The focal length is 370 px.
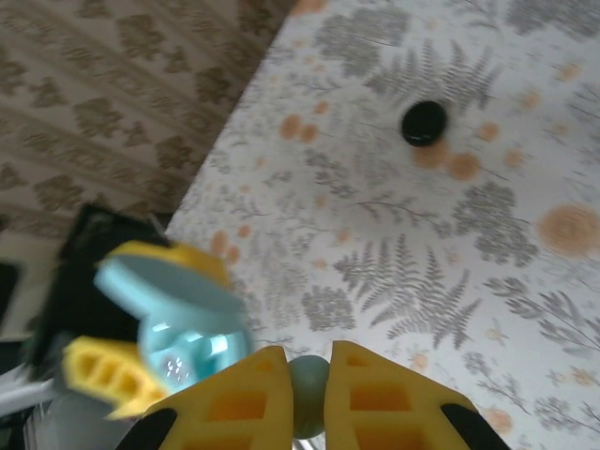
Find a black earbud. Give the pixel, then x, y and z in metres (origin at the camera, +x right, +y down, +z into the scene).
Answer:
(425, 123), at (0.126, -0.104, 0.374)

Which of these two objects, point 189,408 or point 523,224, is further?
point 523,224

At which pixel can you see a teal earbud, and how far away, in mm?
[310,380], 79 mm

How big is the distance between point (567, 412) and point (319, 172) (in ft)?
1.106

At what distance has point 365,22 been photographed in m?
0.487

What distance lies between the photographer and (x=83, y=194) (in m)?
0.618

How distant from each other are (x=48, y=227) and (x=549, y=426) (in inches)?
28.12

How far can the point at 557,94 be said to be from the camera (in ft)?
1.056

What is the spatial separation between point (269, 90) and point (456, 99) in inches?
11.88

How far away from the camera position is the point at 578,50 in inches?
12.61

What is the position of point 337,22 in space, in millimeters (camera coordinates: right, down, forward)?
(50, -290, 520)

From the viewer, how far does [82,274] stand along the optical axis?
0.181 m

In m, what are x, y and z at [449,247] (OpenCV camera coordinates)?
(0.139, 0.021, 0.346)

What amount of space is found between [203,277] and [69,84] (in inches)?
21.07

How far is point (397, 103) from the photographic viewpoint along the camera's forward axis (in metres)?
0.423

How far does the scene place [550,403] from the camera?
27.1 centimetres

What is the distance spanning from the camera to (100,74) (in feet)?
1.792

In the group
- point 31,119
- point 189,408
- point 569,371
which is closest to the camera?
point 189,408

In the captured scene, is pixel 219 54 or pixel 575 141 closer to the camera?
pixel 575 141
